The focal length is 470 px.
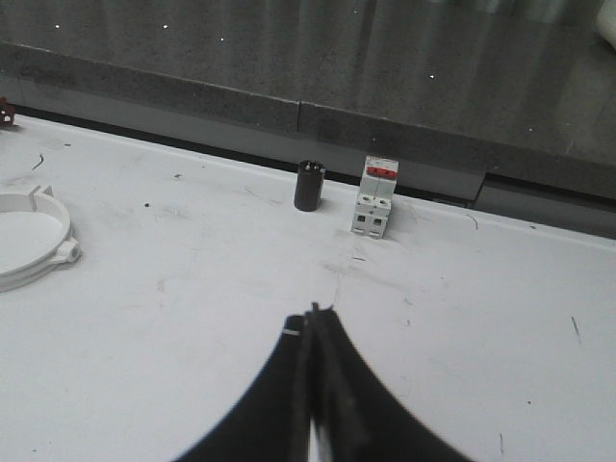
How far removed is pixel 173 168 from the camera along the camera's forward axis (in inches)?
22.70

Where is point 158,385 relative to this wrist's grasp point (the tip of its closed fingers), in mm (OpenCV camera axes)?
(-110, 89, 233)

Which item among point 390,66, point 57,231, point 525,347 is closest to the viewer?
point 525,347

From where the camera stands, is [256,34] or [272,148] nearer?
[272,148]

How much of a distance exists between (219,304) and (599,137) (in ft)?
1.537

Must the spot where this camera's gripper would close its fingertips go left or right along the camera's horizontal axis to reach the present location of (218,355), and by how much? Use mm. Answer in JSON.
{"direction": "left", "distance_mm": 72}

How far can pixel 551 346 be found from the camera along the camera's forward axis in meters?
0.425

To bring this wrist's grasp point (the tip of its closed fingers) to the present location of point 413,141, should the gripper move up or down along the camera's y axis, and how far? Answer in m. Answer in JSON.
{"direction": "up", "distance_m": 0.121}

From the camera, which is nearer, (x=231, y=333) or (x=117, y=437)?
(x=117, y=437)

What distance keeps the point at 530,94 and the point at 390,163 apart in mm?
268

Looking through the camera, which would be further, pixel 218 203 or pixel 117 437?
pixel 218 203

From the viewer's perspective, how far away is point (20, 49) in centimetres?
57.0

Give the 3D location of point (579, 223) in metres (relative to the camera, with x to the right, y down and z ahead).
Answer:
(0.325, 0.005, 0.566)

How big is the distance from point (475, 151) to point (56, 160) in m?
0.481

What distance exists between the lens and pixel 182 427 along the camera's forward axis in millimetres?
327

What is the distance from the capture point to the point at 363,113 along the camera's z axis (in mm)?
536

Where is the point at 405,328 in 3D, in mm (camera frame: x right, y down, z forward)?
(89, 96, 421)

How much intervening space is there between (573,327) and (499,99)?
0.306m

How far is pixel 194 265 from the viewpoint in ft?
1.482

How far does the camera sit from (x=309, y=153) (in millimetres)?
584

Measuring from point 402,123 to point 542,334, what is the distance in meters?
0.254

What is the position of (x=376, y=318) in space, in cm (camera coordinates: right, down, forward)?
(6.5, 8.8, 42.6)

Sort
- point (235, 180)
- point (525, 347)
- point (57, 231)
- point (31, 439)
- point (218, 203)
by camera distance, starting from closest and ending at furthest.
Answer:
point (31, 439), point (525, 347), point (57, 231), point (218, 203), point (235, 180)

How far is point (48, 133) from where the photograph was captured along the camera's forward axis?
605 millimetres

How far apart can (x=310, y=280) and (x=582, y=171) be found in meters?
0.316

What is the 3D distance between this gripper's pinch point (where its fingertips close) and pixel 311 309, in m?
0.311

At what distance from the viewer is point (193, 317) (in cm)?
40.3
